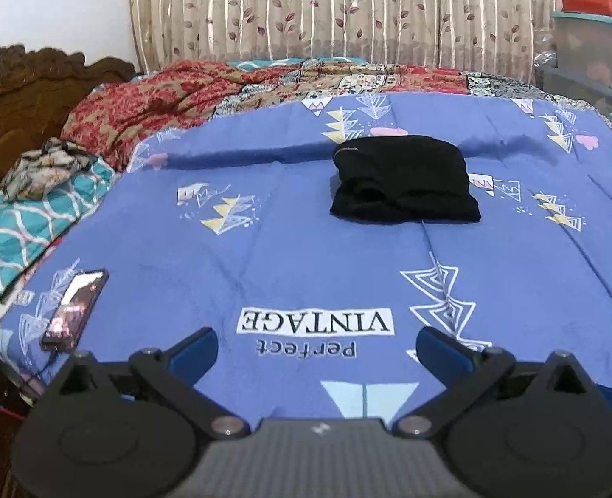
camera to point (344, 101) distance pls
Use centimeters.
about 71.5 centimeters

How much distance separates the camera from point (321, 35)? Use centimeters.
about 116.8 centimeters

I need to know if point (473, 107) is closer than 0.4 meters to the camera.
no

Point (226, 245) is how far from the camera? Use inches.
about 17.4 inches

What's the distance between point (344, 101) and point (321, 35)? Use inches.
about 29.2 inches

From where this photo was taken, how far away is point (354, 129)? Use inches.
about 26.0 inches

